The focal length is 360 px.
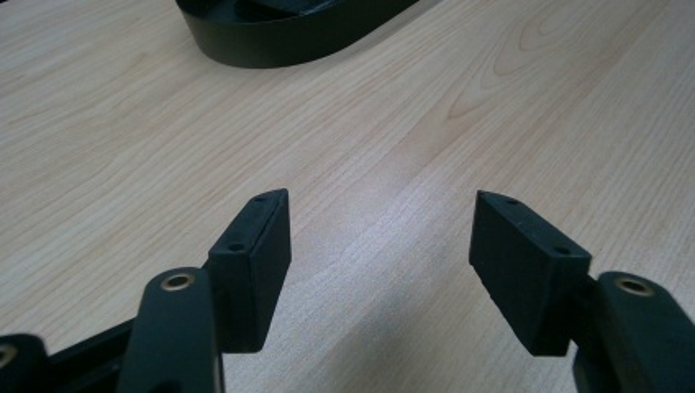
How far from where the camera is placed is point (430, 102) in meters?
0.20

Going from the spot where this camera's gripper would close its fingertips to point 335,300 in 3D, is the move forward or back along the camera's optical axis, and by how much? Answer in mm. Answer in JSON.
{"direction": "forward", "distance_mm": 24}

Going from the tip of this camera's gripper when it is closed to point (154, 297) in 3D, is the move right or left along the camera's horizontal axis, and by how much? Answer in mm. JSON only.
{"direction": "left", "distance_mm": 44}

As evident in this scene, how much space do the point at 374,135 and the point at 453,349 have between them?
110 millimetres

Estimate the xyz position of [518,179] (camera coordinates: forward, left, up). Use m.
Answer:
(0.160, -0.077, 0.008)

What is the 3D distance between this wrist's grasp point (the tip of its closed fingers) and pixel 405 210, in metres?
0.05

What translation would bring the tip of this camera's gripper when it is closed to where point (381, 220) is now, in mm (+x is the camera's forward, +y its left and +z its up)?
(43, -5, -3)

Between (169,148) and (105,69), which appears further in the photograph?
(105,69)

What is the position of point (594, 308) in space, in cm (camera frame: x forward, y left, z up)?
(6.4, -4.5, -2.0)

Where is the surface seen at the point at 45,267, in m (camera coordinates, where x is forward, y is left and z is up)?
(0.162, 0.139, -0.033)

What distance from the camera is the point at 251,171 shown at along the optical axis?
18.3cm

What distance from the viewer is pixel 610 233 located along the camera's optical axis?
0.14 m

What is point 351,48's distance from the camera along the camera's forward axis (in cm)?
23.9

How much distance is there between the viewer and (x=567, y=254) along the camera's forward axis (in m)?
0.07

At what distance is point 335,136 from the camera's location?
0.627 ft

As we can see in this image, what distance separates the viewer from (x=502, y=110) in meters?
0.19

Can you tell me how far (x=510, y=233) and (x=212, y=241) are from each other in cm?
12.7

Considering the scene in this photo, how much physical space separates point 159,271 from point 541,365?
15.2 centimetres

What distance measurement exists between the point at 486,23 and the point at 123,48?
27.3 centimetres

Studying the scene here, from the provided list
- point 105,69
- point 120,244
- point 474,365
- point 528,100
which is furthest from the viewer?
point 105,69

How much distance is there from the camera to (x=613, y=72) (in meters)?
0.19

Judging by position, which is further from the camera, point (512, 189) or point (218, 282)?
point (512, 189)

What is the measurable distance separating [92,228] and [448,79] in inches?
8.09

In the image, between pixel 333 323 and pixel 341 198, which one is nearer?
pixel 333 323

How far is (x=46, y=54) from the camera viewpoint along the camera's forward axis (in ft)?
0.94

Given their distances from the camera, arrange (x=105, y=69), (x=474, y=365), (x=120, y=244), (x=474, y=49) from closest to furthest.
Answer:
(x=474, y=365), (x=120, y=244), (x=474, y=49), (x=105, y=69)
